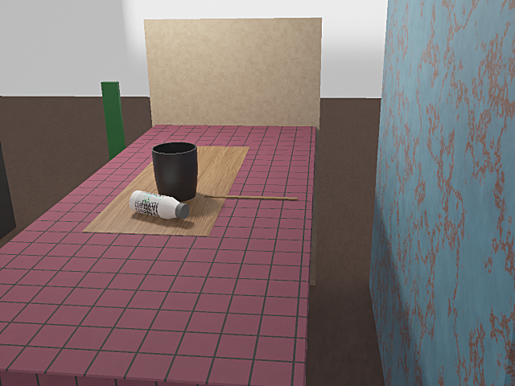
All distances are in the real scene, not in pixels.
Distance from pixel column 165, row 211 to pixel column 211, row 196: 15.7 cm
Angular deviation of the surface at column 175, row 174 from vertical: 3°
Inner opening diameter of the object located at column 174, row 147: 9.2 cm
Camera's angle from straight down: 70°
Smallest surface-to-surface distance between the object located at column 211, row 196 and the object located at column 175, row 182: 2.0 cm
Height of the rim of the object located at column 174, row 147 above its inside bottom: 10.2 cm
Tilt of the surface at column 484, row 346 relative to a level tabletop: 90°
